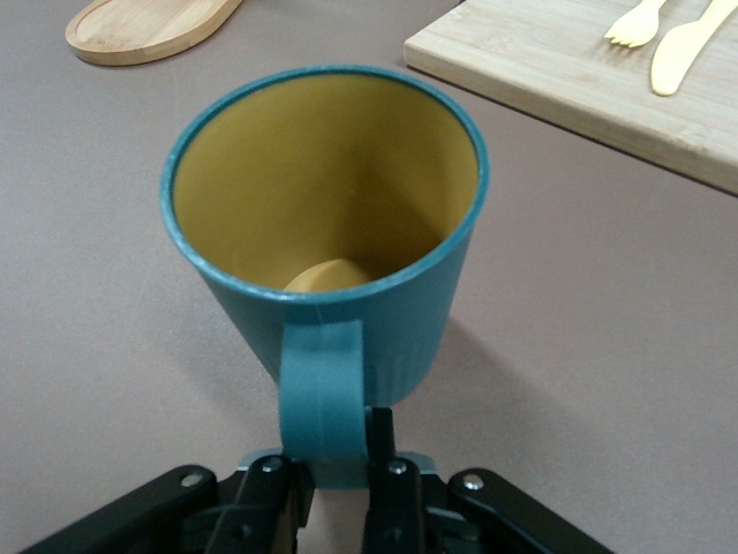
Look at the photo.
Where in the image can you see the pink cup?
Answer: Pink cup not found.
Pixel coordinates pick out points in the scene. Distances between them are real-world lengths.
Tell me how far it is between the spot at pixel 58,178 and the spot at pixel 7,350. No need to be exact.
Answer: About 125mm.
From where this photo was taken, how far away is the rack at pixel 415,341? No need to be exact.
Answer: No rack in view.
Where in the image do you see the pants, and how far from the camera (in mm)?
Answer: Pants not visible.
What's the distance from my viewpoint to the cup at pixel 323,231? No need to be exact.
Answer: About 176mm.
